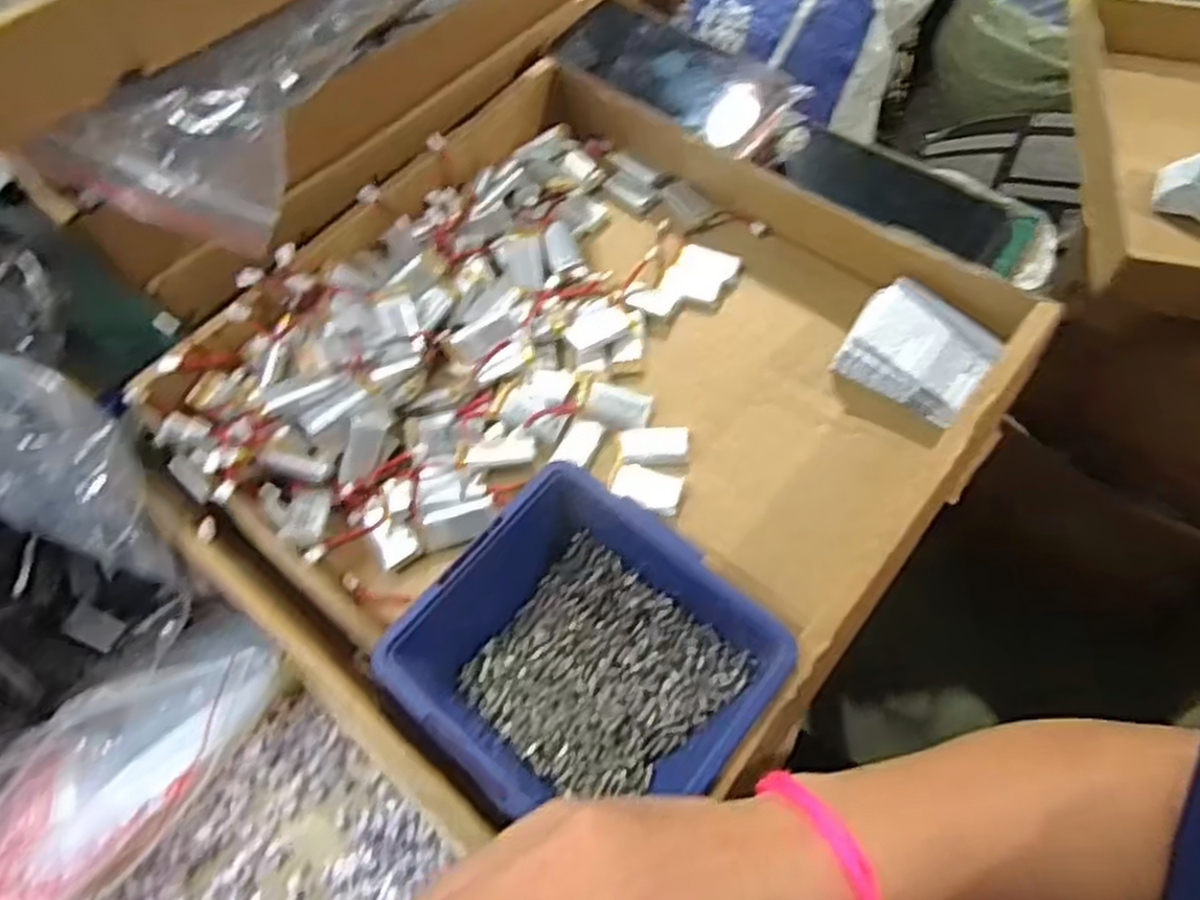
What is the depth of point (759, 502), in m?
0.417
